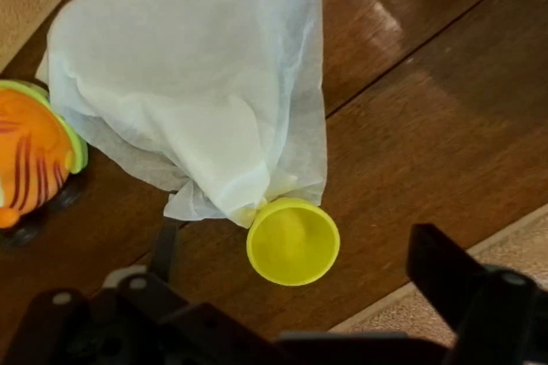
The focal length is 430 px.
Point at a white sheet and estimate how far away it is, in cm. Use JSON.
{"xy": [188, 75], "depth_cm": 27.8}
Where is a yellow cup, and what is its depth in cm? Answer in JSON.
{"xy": [292, 249], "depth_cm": 29.9}
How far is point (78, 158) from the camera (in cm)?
27.9
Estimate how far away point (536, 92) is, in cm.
28.0
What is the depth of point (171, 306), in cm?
10.2
